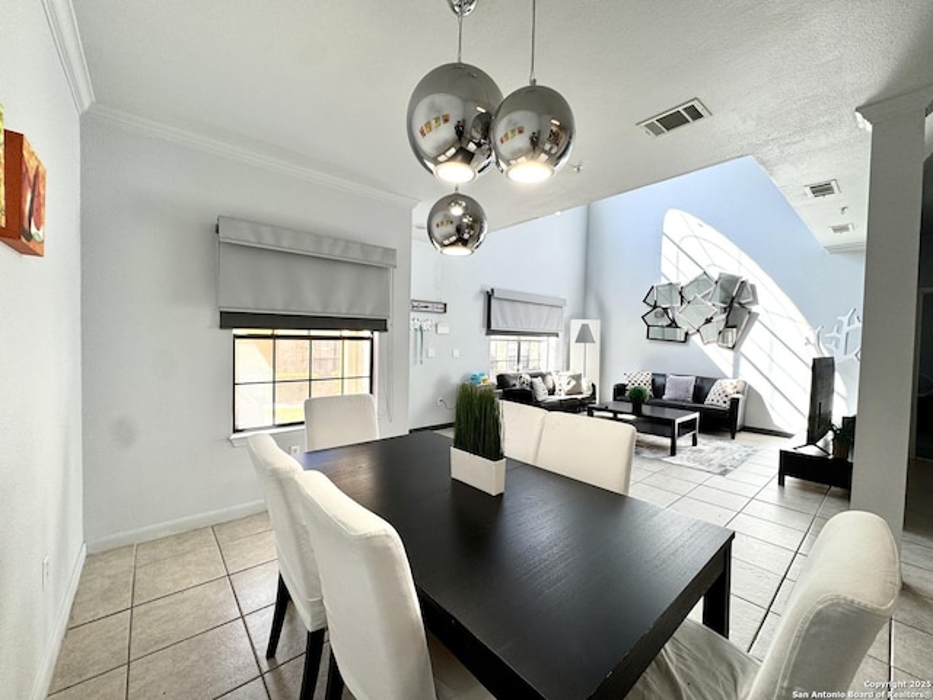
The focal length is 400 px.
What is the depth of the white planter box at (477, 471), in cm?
160.1
